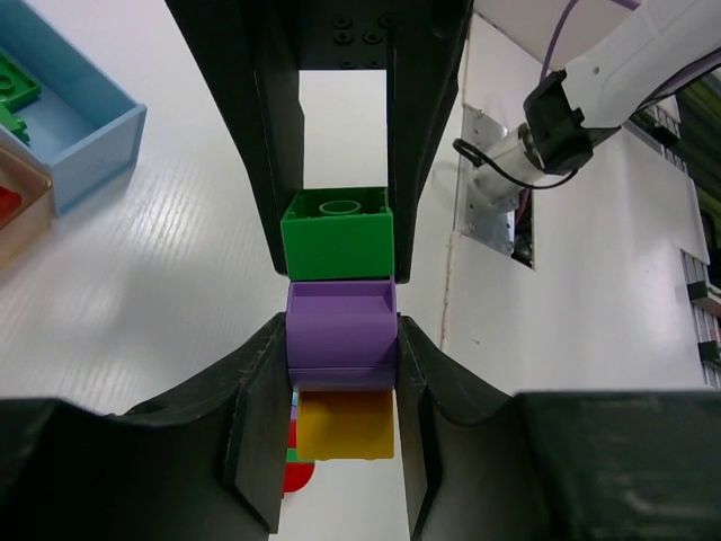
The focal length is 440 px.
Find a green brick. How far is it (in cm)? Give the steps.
Position in the image: (336, 228)
Edges: (283, 236), (392, 231)
Size in the image = sqrt((392 - 283)**2 + (236 - 231)**2) = 109 px
Real size ~ 3.2 cm
Depth = focal length * real size / size in the image = 440 * 3.2 / 109 = 12.9 cm
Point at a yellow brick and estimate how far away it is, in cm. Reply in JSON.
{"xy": [341, 423], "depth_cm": 13.9}
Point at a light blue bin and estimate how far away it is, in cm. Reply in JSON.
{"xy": [83, 123], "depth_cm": 33.7}
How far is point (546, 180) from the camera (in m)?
0.635
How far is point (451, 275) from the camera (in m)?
0.481
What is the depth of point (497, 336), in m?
0.486
